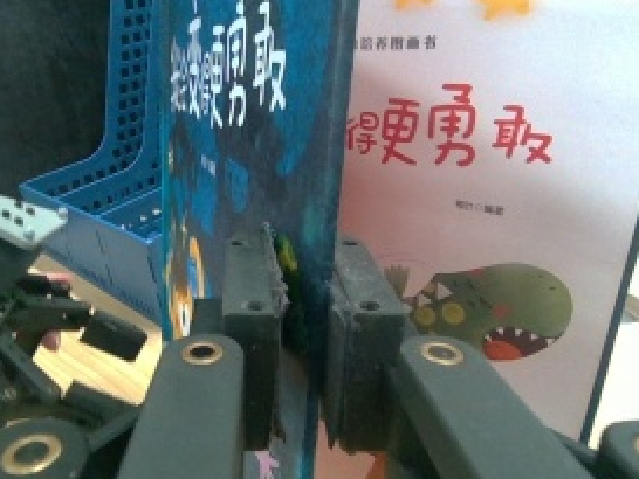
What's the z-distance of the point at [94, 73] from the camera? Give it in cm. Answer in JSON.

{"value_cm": 127.4}

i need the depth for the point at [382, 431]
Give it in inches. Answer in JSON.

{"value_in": 3.1}

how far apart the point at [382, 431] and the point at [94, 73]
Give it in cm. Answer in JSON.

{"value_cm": 141.7}

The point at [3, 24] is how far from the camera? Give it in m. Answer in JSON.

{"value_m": 1.080}

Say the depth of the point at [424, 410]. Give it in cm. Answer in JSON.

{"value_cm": 6.4}

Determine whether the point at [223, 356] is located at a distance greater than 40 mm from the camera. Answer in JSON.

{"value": true}

